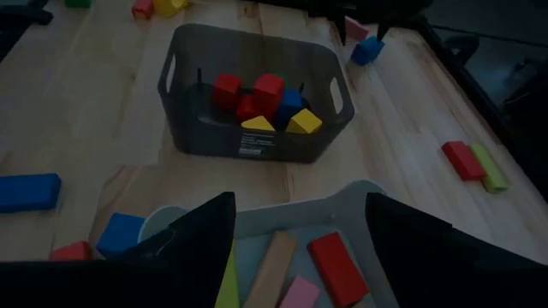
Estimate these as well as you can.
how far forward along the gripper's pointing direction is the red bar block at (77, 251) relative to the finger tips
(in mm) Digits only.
76
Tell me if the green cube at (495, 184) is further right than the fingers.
Yes.
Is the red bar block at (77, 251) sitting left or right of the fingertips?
left
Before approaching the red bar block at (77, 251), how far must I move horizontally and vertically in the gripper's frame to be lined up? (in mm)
left 165, down 89
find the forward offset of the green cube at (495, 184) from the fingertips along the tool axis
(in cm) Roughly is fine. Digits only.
24
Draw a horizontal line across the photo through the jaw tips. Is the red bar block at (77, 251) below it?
Yes.
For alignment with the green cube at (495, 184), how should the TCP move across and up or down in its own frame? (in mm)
right 284, down 111
